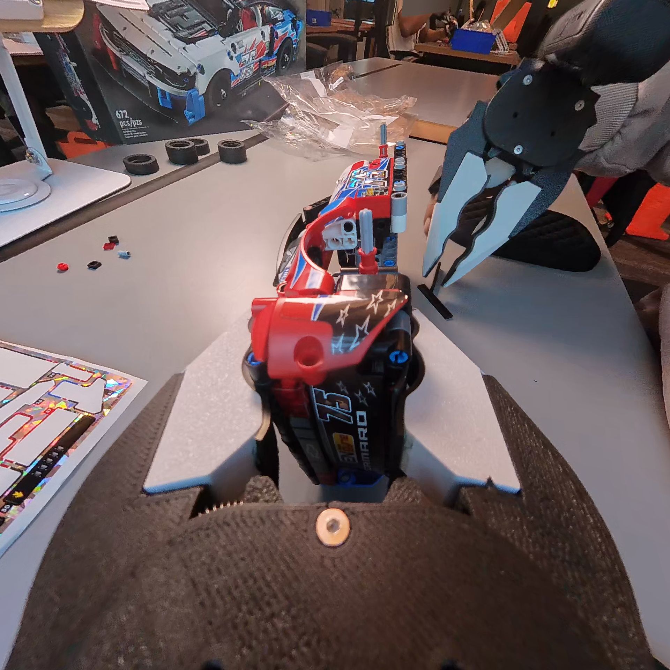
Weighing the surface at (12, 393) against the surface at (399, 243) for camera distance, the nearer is the surface at (12, 393).
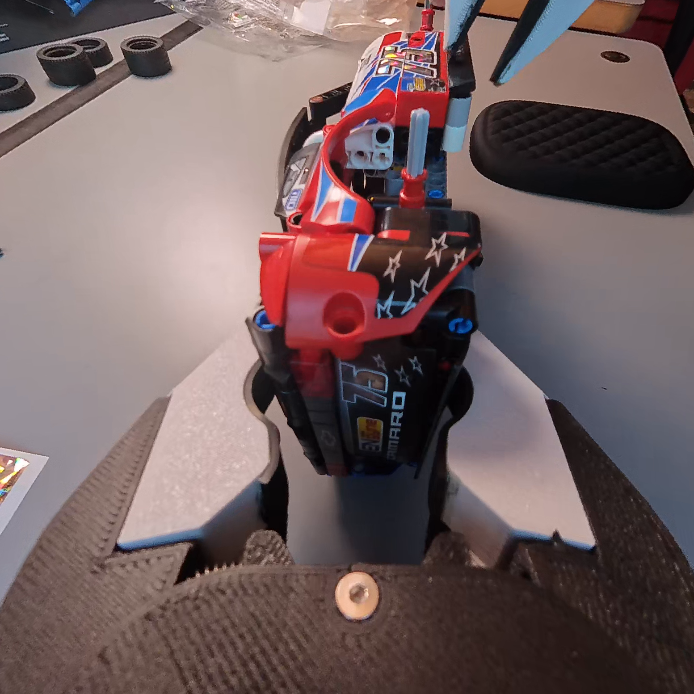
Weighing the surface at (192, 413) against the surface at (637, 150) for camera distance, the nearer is the surface at (192, 413).
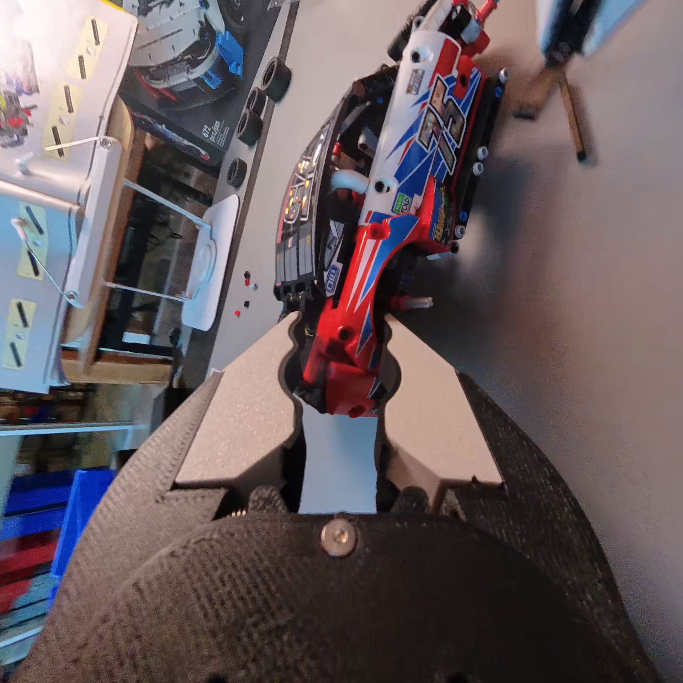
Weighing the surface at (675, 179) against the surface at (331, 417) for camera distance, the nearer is the surface at (675, 179).
